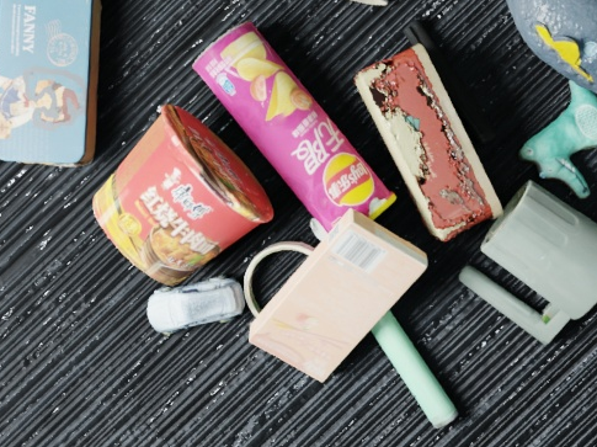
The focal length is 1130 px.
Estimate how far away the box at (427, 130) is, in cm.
100.8
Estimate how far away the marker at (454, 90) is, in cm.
104.4
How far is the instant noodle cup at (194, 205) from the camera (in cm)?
100.1
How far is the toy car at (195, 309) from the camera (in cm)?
104.1
